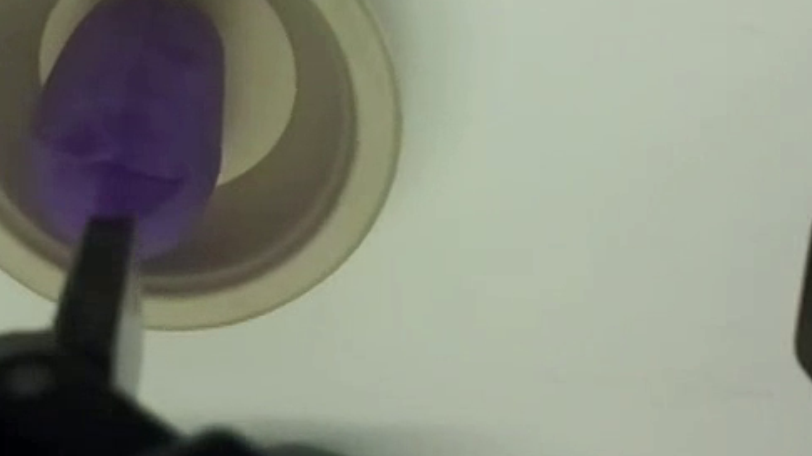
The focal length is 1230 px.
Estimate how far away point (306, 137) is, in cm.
40.0
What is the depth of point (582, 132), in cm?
39.8
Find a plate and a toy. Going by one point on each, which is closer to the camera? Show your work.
Plate: pixel (381, 104), depth: about 37.4 cm
Toy: pixel (136, 112), depth: about 33.7 cm
Comparison: 33.7 < 37.4
Closer: toy
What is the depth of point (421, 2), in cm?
38.6
